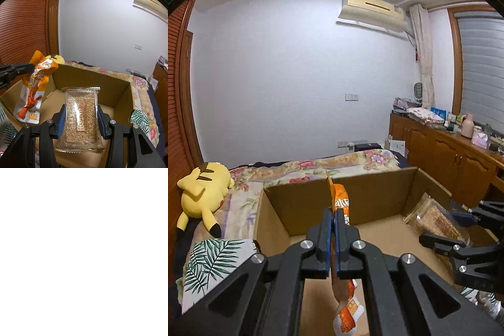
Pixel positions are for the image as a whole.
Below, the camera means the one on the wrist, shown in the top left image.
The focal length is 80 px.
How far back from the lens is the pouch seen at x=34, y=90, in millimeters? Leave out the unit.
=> 150
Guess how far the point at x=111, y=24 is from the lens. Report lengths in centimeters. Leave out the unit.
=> 126.1
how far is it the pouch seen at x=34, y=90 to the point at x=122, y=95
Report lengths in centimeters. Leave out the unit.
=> 25.5
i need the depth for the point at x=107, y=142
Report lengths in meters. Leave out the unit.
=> 0.175
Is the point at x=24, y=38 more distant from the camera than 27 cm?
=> yes
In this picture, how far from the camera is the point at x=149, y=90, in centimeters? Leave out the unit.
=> 81.6
